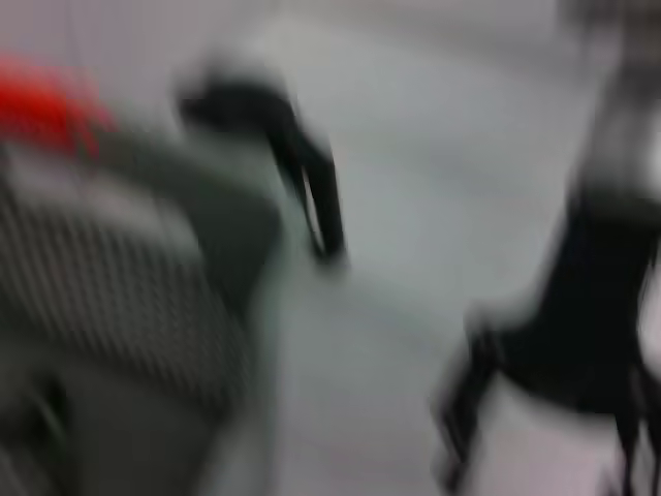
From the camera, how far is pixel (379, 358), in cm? 42.4cm.
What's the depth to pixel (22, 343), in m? 0.404m.
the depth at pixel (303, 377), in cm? 40.8cm.
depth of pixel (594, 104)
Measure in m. 0.635m.
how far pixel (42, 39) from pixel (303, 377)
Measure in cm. 31.5cm.
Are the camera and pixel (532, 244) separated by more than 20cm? Yes.
